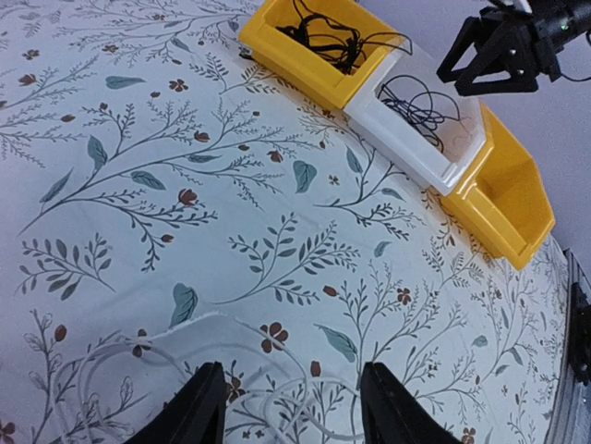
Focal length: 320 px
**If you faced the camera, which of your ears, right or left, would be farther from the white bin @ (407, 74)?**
right

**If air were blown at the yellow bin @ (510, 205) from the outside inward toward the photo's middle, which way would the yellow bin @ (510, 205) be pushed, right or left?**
left

